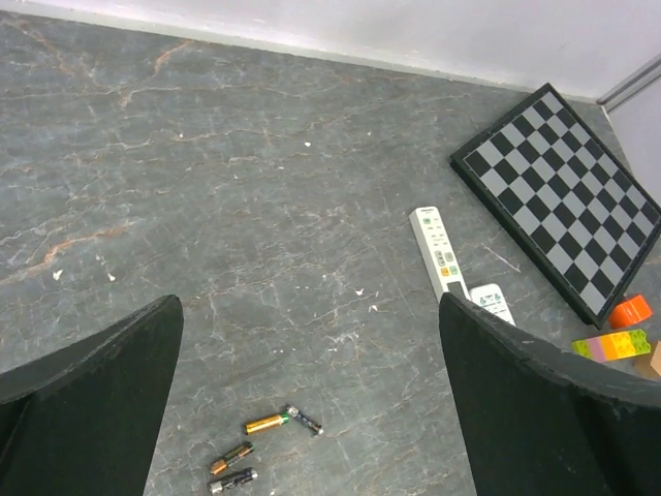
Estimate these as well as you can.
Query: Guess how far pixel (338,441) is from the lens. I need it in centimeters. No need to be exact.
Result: 45 centimeters, roughly.
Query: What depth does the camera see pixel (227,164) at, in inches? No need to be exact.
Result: Pixel (227,164) sits about 21 inches away.
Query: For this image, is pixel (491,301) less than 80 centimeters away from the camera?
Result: yes
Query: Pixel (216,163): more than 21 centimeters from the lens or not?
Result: yes
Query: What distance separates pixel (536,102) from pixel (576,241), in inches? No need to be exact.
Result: About 10 inches apart.
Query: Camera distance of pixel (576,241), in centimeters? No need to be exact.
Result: Roughly 67 centimeters.
